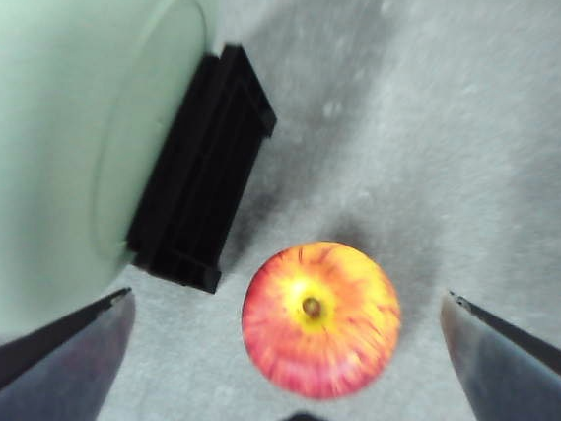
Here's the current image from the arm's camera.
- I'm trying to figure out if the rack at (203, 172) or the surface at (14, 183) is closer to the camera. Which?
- the surface at (14, 183)
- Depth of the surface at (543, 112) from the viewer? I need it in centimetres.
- 25.3 centimetres
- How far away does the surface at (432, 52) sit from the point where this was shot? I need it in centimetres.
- 28.1 centimetres
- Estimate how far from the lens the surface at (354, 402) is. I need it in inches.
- 9.1 inches
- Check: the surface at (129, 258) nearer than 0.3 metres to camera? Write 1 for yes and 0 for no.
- 1
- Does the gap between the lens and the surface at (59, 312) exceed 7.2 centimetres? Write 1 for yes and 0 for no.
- 1
